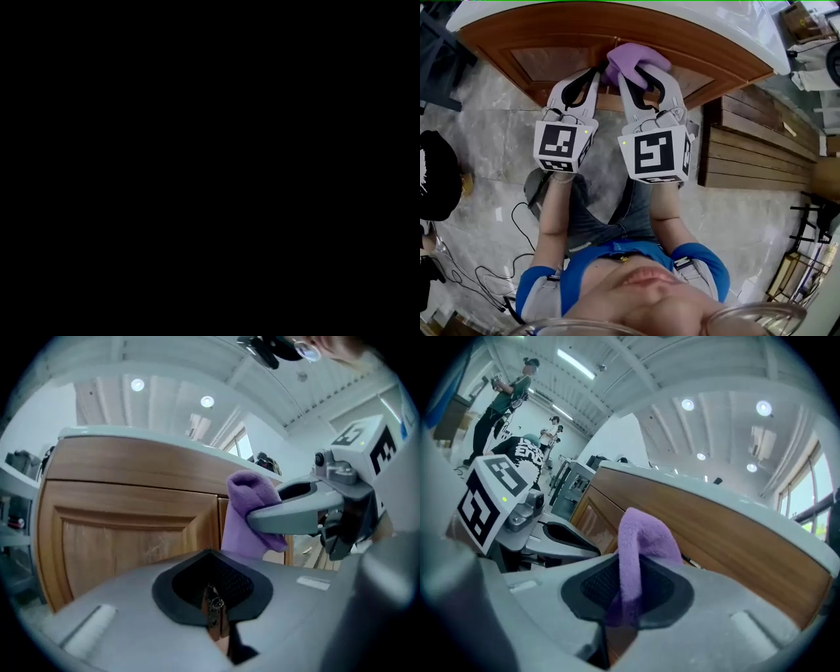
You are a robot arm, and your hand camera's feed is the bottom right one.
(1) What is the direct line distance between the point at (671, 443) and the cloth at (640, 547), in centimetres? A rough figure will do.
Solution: 824 centimetres
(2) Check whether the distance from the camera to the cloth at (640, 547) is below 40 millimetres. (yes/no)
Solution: no
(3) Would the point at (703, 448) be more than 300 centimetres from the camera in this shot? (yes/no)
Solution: yes
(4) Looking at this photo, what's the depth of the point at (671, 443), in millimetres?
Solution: 6311 millimetres
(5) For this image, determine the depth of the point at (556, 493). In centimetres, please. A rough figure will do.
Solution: 136 centimetres
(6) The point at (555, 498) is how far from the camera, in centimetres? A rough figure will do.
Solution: 136 centimetres
